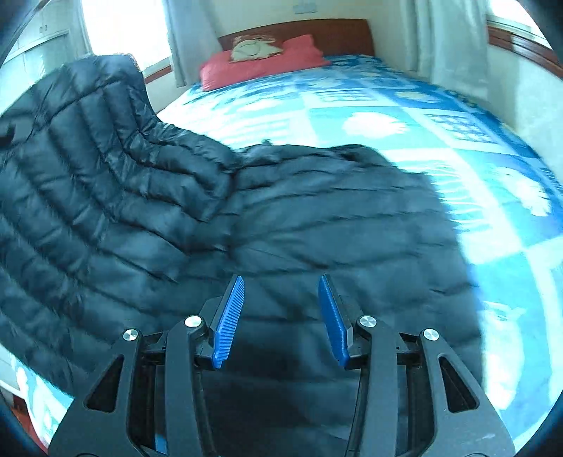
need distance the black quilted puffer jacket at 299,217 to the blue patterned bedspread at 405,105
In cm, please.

Measured in 3D, the distance from the black quilted puffer jacket at 299,217 to the blue patterned bedspread at 405,105 is 50.4 cm.

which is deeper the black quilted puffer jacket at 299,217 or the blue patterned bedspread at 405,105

For the black quilted puffer jacket at 299,217 versus the blue patterned bedspread at 405,105, the deeper object is the blue patterned bedspread.

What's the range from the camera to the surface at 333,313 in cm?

The z-distance from the camera to the surface at 333,313 is 8.3 cm.

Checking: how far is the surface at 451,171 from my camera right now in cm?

By my estimate, the surface at 451,171 is 24.5 cm from the camera.

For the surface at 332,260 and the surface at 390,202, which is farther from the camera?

Of the two, the surface at 332,260 and the surface at 390,202, the farther is the surface at 390,202.

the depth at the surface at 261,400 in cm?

The distance from the camera to the surface at 261,400 is 10.2 cm.

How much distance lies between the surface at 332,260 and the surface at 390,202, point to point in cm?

In the real scene, the surface at 332,260 and the surface at 390,202 are separated by 8.6 cm, point to point.

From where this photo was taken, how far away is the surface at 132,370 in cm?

The camera is separated from the surface at 132,370 by 4.4 cm.

